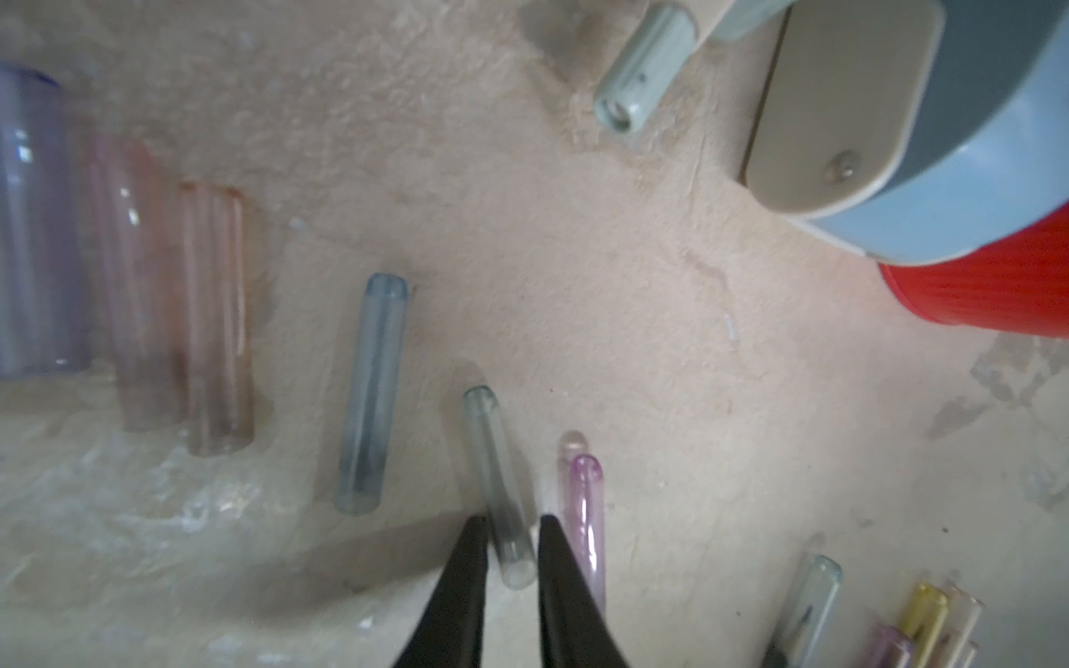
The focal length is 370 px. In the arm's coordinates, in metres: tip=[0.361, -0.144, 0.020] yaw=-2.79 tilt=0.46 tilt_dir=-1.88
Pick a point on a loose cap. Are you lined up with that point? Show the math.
Loose cap: pixel (497, 486)
Going straight down, the gripper lands at: (517, 535)
Gap right in the picture ≈ -0.006 m
Gap up in the picture ≈ 0.015 m
Picture right, in the arm's axes = (cos(yaw), sin(yaw)) = (cos(-2.79), sin(-2.79)) = (-0.939, -0.344)
Picture up, in the arm's axes = (-sin(yaw), cos(yaw)) = (0.344, -0.939)
Move = gap right × picture right + gap up × picture up = -0.006 × (-0.939, -0.344) + 0.015 × (0.344, -0.939) = (0.011, -0.012) m
New position = tip + move = (0.361, -0.144) + (0.011, -0.012) = (0.372, -0.156) m
Distance to move = √(0.011² + (-0.012)²) = 0.016 m
Lined up (within 0.02 m)? 0.016 < 0.02, so yes
